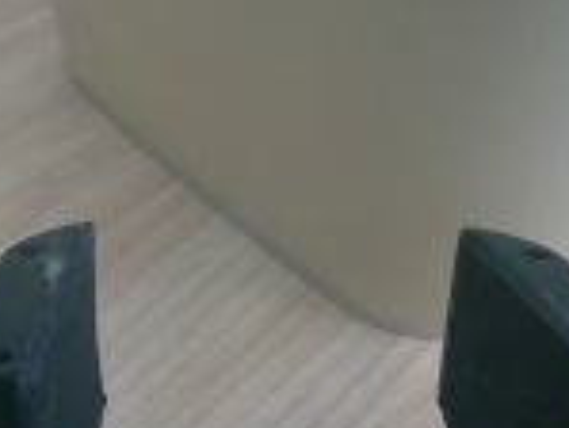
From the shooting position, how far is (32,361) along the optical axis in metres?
0.074

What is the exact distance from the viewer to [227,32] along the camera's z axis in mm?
152

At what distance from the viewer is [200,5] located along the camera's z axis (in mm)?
153

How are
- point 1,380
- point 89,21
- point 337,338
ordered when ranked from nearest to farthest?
point 1,380 → point 337,338 → point 89,21

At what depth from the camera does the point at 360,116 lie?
0.453 feet

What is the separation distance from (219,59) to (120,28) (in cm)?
3.6

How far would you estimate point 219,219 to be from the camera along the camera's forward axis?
7.50 inches

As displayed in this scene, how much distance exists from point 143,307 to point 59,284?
0.085 metres

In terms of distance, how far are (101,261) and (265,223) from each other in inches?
1.47

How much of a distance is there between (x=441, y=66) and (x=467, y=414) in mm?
49

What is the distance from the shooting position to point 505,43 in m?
0.118

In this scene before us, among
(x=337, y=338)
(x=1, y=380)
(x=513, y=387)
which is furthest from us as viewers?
(x=337, y=338)

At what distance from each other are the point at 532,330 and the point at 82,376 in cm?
5.0

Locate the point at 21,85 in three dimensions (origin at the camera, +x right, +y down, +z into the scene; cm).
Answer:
(-7.1, -3.4, 22.0)

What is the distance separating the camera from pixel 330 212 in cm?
15.9

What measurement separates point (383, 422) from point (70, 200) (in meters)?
0.088

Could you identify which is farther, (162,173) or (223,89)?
(162,173)

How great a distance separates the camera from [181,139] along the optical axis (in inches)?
7.36

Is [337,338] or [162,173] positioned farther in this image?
[162,173]

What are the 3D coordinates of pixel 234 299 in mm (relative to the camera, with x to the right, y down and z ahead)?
(-11, 18, 175)

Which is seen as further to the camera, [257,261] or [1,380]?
[257,261]

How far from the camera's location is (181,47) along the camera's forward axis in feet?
0.547

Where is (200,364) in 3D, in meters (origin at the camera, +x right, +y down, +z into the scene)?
(-0.017, 0.030, 0.164)
